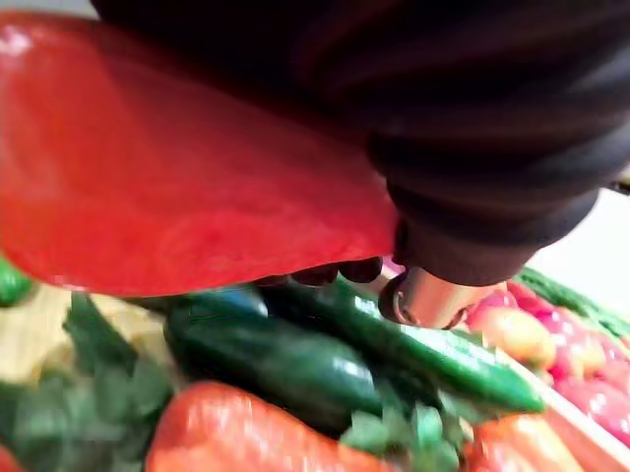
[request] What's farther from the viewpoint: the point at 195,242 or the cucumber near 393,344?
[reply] the cucumber near 393,344
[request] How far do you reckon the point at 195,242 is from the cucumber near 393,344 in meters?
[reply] 0.128 m
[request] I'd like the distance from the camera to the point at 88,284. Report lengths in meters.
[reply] 0.086 m
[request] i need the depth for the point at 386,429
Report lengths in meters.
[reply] 0.151 m
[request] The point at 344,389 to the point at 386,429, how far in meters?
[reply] 0.028 m
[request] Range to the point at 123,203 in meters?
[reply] 0.070 m
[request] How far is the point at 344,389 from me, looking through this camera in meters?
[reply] 0.156 m
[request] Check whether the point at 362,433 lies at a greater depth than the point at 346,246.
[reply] yes
